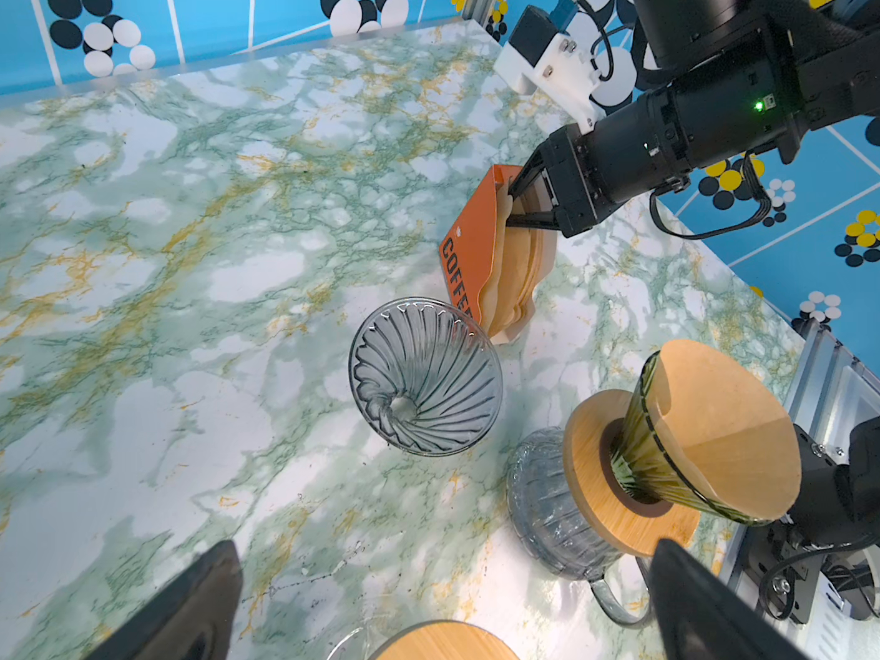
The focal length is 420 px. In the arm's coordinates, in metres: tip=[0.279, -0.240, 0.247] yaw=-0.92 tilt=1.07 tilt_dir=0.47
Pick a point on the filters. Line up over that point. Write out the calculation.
Filters: pixel (514, 277)
Spot straight below the gripper: (330, 595)
Gap right in the picture ≈ 0.122 m
Gap up in the picture ≈ 0.221 m
Picture right, in the arm's axes = (cos(yaw), sin(yaw)) = (cos(-0.92), sin(-0.92)) = (0.606, -0.796)
Picture up, in the arm's axes = (-sin(yaw), cos(yaw)) = (0.796, 0.606)
Move = gap right * picture right + gap up * picture up = 0.122 * (0.606, -0.796) + 0.221 * (0.796, 0.606) = (0.250, 0.037) m
Goal = tip + move = (0.279, -0.240) + (0.250, 0.037) = (0.529, -0.203) m
Length of the move = sqrt(0.250^2 + 0.037^2) = 0.253 m
Lined up to begin with (within 0.02 m)? 0.253 >= 0.02, so no
